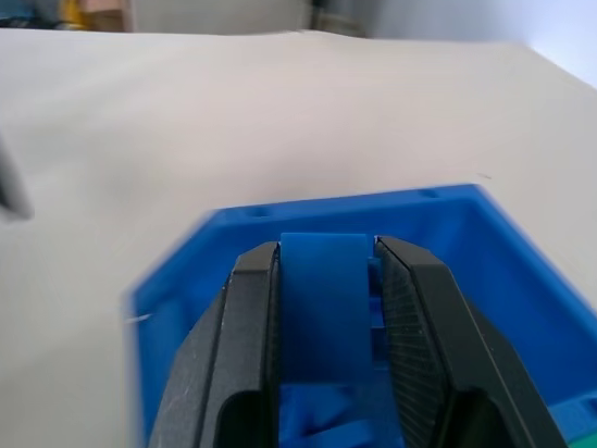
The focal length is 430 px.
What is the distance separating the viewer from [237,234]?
17.7 cm

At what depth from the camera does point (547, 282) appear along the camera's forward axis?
0.600 feet

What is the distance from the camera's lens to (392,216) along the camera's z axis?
20.4 cm

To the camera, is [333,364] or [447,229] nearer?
[333,364]

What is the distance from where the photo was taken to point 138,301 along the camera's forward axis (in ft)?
0.573

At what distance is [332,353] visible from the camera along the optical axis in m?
0.088

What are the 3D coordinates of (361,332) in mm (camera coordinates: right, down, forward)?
(13, 22, 89)

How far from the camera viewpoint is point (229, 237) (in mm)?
176

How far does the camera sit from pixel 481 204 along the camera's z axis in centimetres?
21.3

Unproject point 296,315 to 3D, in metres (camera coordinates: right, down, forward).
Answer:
(0.000, 0.019, 0.089)

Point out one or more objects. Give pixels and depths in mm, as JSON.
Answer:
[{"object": "blue block", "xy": [326, 298], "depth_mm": 89}]

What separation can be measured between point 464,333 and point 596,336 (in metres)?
0.138

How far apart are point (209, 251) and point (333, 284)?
9.7cm

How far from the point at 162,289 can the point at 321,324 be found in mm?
107

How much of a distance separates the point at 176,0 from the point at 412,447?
38.38 inches

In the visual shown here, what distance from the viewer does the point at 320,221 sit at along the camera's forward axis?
0.189m

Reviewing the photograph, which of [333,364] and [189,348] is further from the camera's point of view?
[333,364]

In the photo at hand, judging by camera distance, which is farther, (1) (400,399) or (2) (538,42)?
(2) (538,42)
